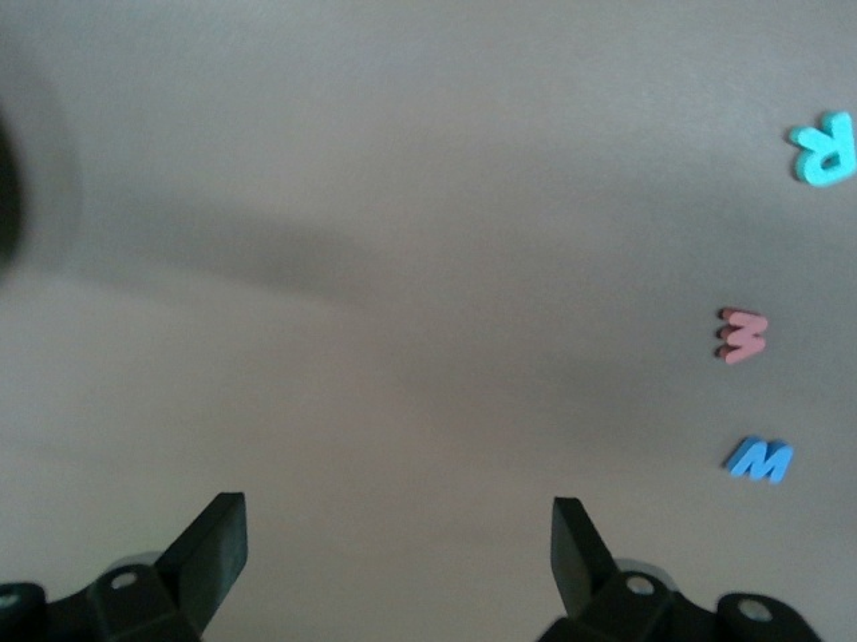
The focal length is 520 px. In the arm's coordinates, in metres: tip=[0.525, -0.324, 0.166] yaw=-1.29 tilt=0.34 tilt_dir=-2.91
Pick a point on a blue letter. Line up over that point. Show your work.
Blue letter: at (763, 458)
Going straight down, the gripper lands at: (419, 312)
Gap right in the picture ≈ 0.238 m
Gap up in the picture ≈ -0.112 m
Picture right, in the arm's axes = (cos(yaw), sin(yaw)) = (cos(-1.29), sin(-1.29)) = (0.277, -0.961)
Picture up, in the arm's axes = (-sin(yaw), cos(yaw)) = (0.961, 0.277)
Move = gap right * picture right + gap up * picture up = 0.238 * (0.277, -0.961) + (-0.112) * (0.961, 0.277) = (-0.042, -0.260) m
Goal = tip + move = (0.525, -0.324) + (-0.042, -0.260) = (0.483, -0.584) m
Distance to move = sqrt((-0.042)^2 + (-0.260)^2) = 0.263 m
Lined up to begin with (within 0.02 m)? 0.263 >= 0.02, so no
